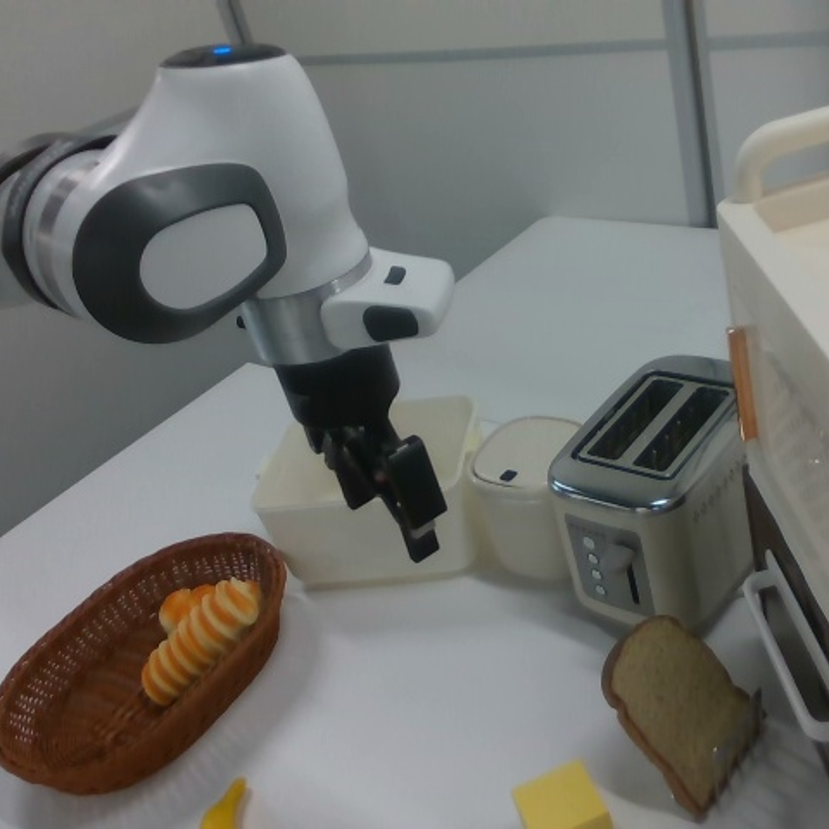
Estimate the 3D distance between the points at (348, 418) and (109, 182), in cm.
20.8
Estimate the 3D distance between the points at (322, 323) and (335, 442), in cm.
12.1
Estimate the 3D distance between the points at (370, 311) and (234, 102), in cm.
13.9
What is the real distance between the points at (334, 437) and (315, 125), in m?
0.22
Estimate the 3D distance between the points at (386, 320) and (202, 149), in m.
0.14
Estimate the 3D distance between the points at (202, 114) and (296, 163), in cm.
5.5
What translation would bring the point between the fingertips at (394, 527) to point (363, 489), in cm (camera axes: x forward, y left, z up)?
2.6, 2.6, 2.6
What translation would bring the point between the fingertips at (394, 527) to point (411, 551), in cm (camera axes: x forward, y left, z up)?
-4.8, -1.7, -1.1
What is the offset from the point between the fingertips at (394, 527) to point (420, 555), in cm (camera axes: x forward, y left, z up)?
-4.6, -2.3, -1.4
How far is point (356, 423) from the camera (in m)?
0.67
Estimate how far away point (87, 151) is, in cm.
58.2
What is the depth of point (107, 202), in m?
0.52
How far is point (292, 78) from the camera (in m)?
0.57
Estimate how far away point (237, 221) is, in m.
0.55
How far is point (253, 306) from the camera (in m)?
0.62
